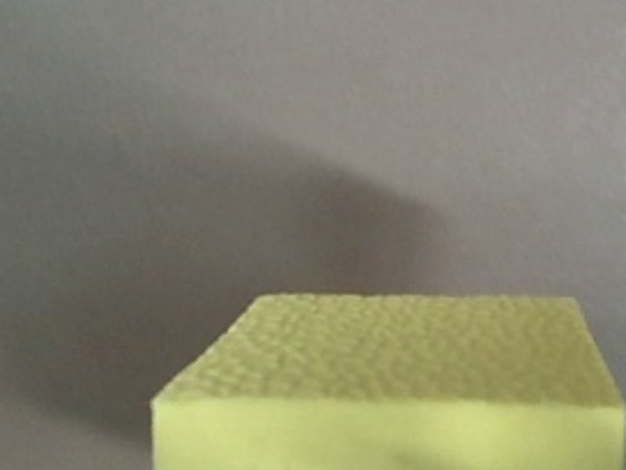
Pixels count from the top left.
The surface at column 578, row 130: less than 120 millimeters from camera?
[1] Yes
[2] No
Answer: 2
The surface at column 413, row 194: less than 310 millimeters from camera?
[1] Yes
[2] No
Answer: 1
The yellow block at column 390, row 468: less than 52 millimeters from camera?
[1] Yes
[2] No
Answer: 2
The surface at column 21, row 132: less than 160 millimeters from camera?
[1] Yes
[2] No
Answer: 2
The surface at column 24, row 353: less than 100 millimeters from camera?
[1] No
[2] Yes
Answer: 1
